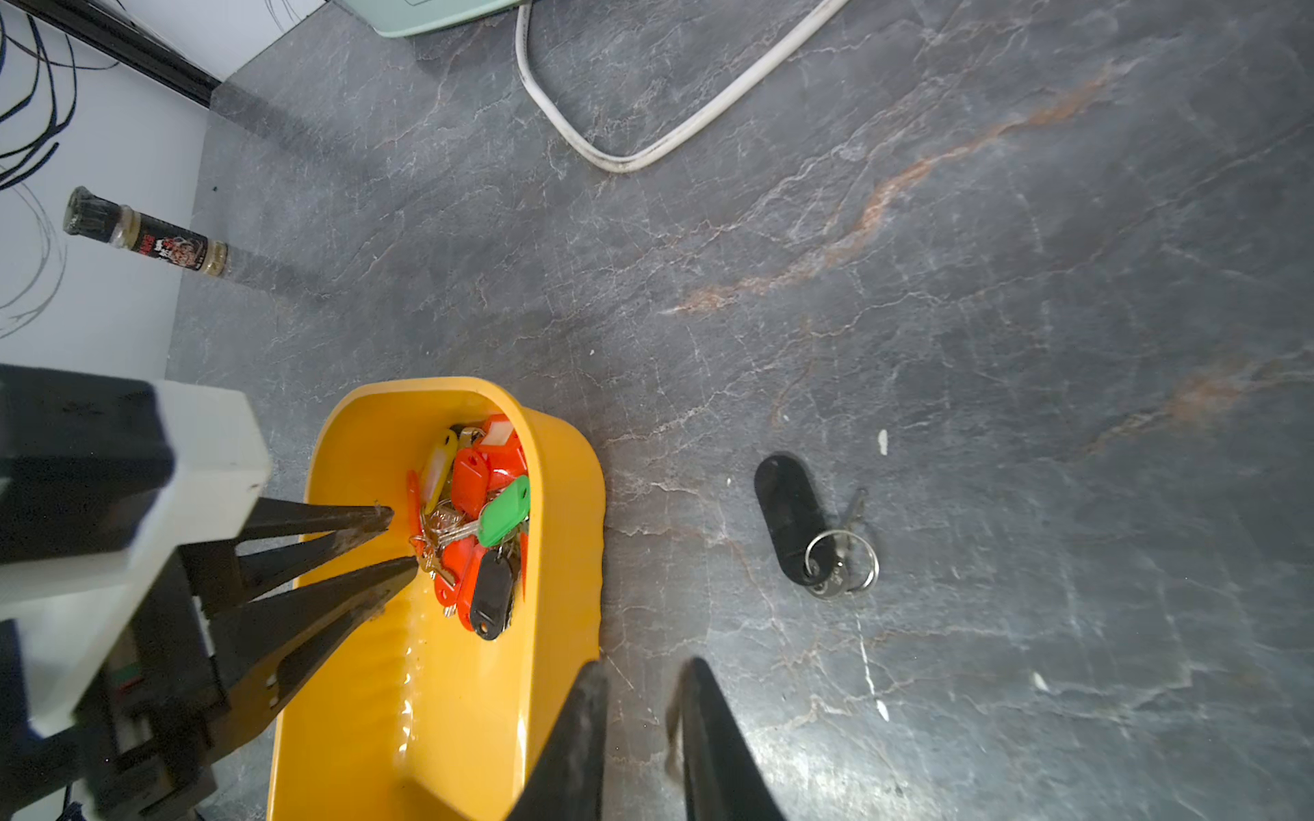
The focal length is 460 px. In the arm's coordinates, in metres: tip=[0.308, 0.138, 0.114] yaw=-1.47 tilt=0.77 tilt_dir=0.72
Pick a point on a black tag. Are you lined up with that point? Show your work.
Black tag: at (793, 526)
Where the gripper would land, going straight down: (776, 577)
Gap right in the image ≈ 0.009 m
Gap up in the image ≈ 0.020 m
Image right, in the arm's axes = (cos(yaw), sin(yaw)) = (cos(-1.47), sin(-1.47)) = (0.101, -0.995)
Image up, in the arm's axes = (-sin(yaw), cos(yaw)) = (0.995, 0.101)
Move = gap right × image right + gap up × image up = 0.009 × (0.101, -0.995) + 0.020 × (0.995, 0.101) = (0.021, -0.007) m
Target = tip + move = (0.308, 0.138) + (0.021, -0.007) = (0.329, 0.131) m
Length of the move = √(0.021² + (-0.007)²) = 0.022 m
Lined up (within 0.02 m)? 0.022 ≥ 0.02, so no
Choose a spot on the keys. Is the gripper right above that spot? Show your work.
Keys: at (484, 526)
Where the gripper would land, going straight down: (776, 577)
Gap right in the image ≈ -0.146 m
Gap up in the image ≈ 0.013 m
Image right, in the arm's axes = (cos(yaw), sin(yaw)) = (cos(-1.47), sin(-1.47)) = (0.101, -0.995)
Image up, in the arm's axes = (-sin(yaw), cos(yaw)) = (0.995, 0.101)
Move = gap right × image right + gap up × image up = -0.146 × (0.101, -0.995) + 0.013 × (0.995, 0.101) = (-0.002, 0.147) m
Target = tip + move = (0.308, 0.138) + (-0.002, 0.147) = (0.306, 0.285) m
Length of the move = √((-0.002)² + 0.147²) = 0.147 m
Lined up (within 0.02 m)? 0.147 ≥ 0.02, so no
